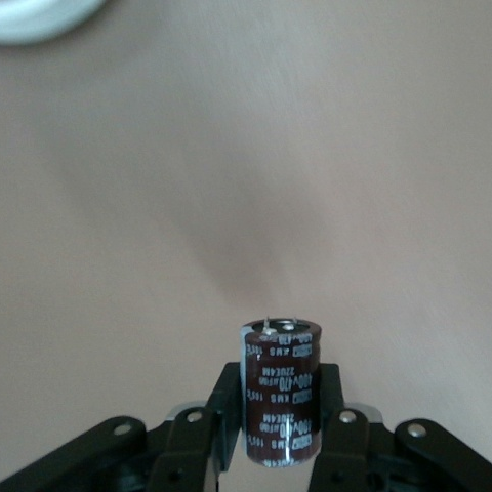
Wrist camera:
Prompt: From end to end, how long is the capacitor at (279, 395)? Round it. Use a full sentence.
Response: In the real world, the longest dimension of the capacitor at (279, 395) is about 5 cm.

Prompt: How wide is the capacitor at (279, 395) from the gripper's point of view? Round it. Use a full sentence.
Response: Measured across, the capacitor at (279, 395) comes to 3 cm.

